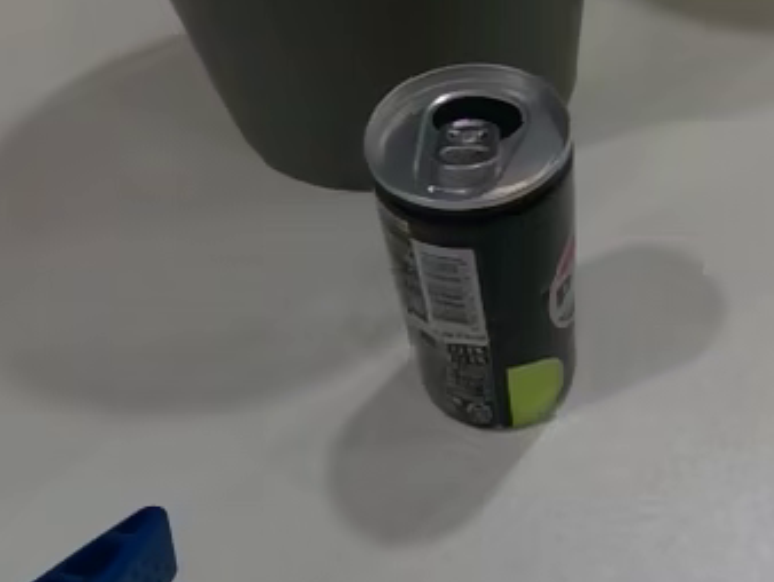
For a two-finger grasp, how wide is the can at [475, 193], in m? Roughly is fine.
Answer:
0.05 meters
